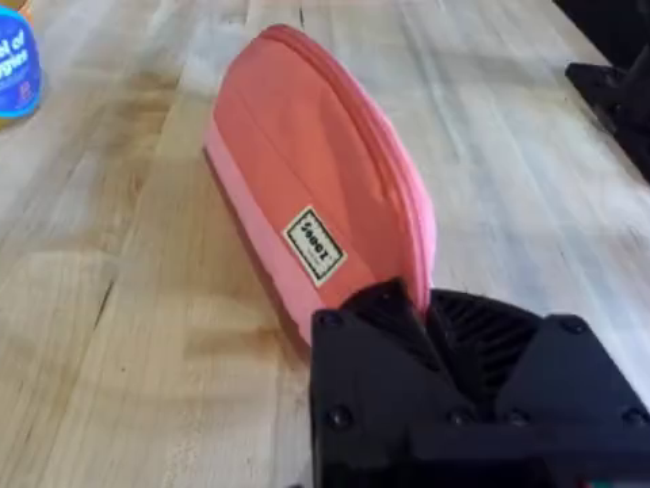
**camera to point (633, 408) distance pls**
Roughly 11.2 centimeters

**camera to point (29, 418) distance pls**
Roughly 20.8 centimeters

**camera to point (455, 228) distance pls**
Roughly 33.1 centimeters

